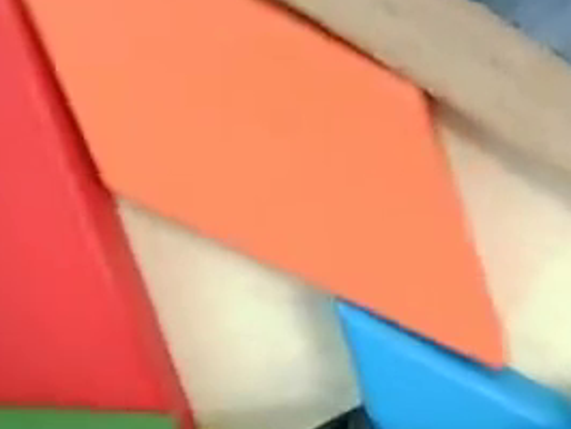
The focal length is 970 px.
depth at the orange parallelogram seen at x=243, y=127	10.3 centimetres
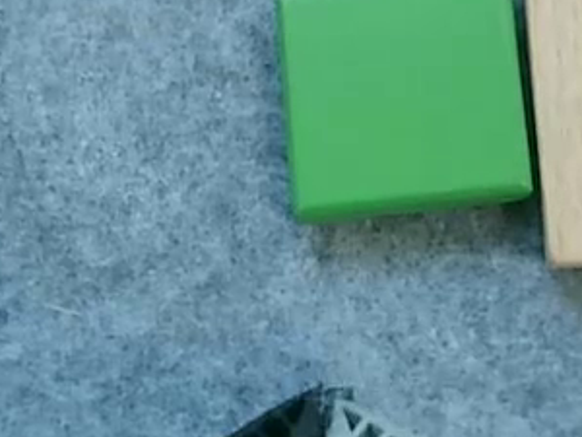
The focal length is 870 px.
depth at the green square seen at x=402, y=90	12.4 centimetres
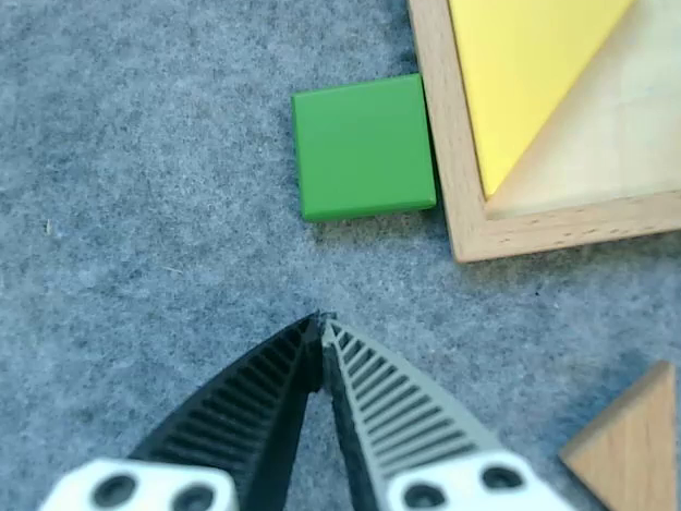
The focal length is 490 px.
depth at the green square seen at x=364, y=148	12.3 centimetres
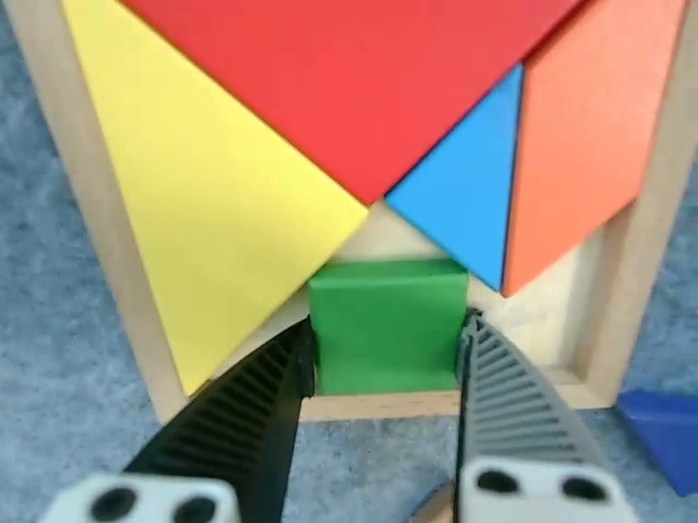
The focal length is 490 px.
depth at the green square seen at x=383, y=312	10.8 centimetres
